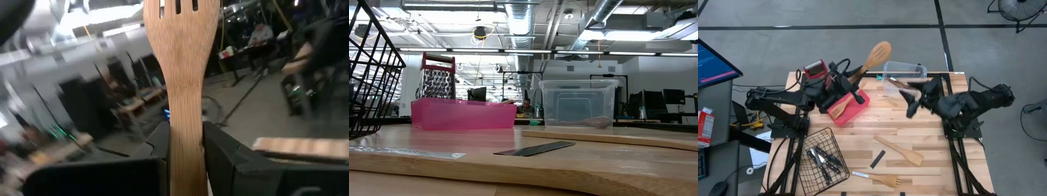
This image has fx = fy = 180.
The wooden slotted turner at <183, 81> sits 0.10 m from the camera.
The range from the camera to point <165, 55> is 0.10 m.
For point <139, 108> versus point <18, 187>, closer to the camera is point <18, 187>.
